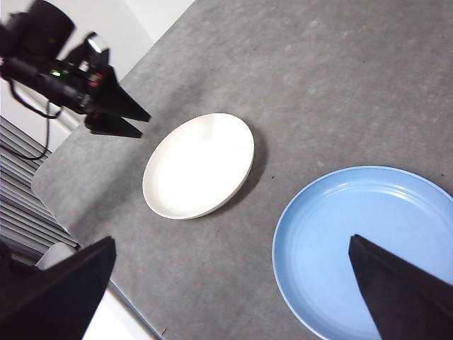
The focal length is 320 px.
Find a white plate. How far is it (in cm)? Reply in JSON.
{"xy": [200, 164], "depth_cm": 53.0}
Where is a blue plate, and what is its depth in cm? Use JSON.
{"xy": [389, 205], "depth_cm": 36.2}
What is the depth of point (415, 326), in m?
0.085
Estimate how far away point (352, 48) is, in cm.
53.4
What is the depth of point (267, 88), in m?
0.567
